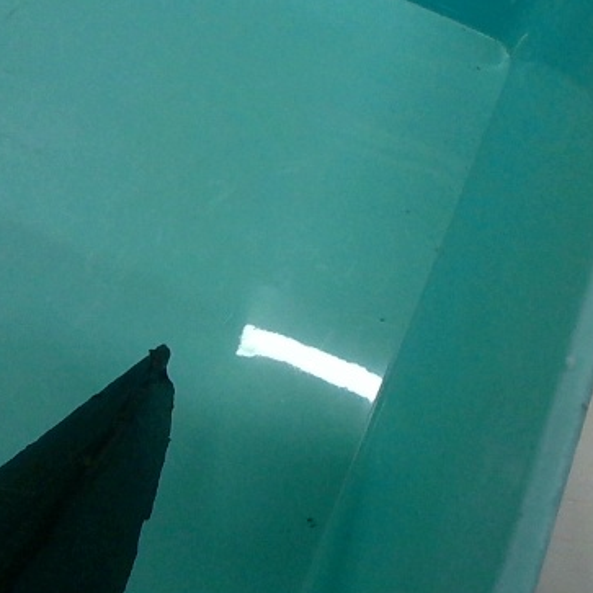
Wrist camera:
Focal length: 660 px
is the turquoise tub on the gripper's right side
(Y/N)
N
How far ahead, along the approach direction, is the turquoise tub from the gripper fingers in cm? Tell me briefly.
Approximately 10.8 cm.
Quick one: in the hand's frame, is the turquoise tub up or down from the tool line, and how far in cm? Tell me briefly.
You need 0.5 cm up.
